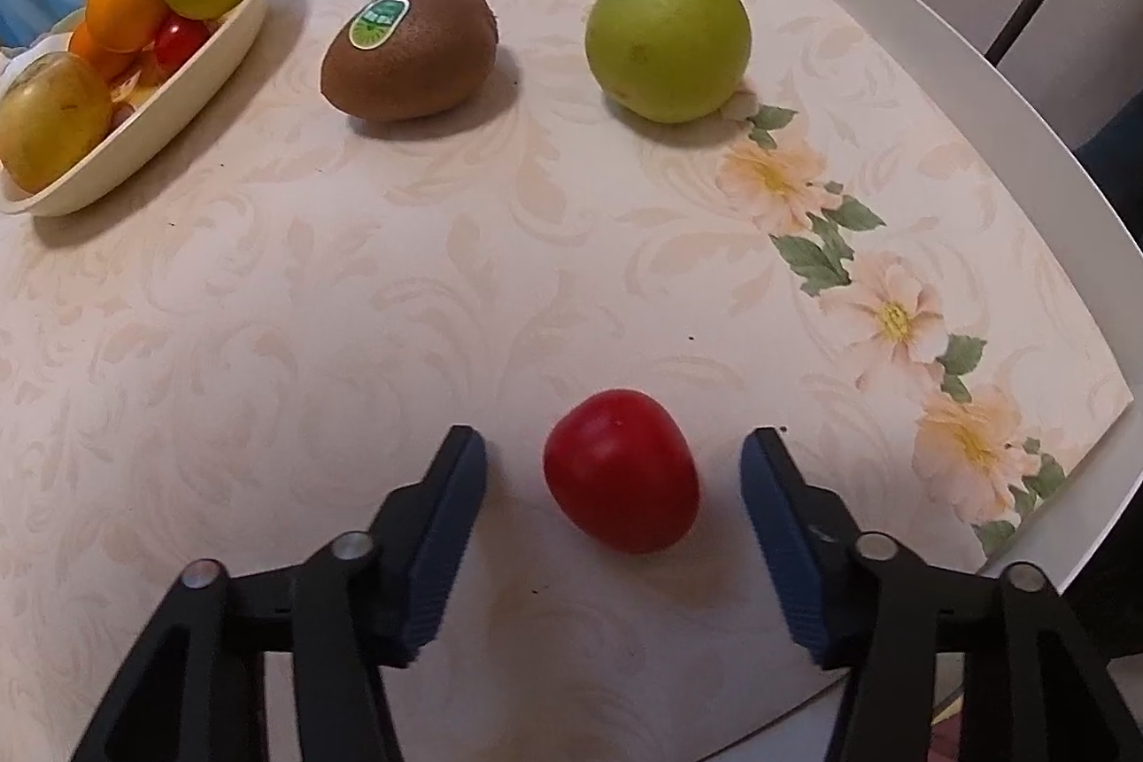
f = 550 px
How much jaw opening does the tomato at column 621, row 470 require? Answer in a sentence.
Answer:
The tomato at column 621, row 470 has a width of 2.9 centimetres.
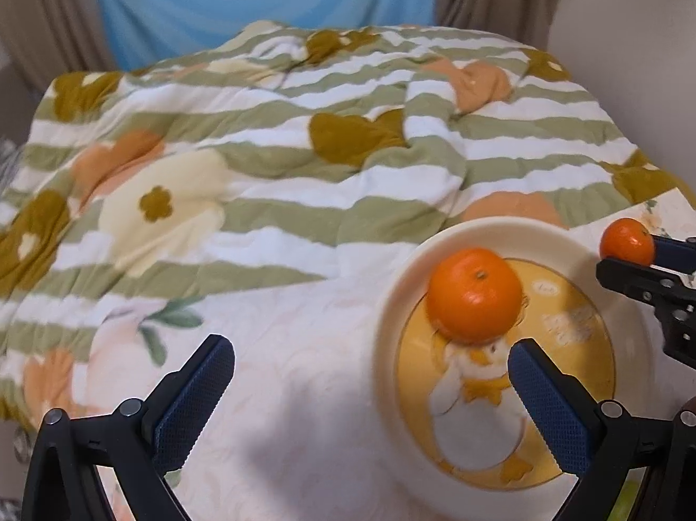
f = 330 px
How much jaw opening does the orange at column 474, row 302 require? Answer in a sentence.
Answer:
The orange at column 474, row 302 has a width of 5.7 centimetres.
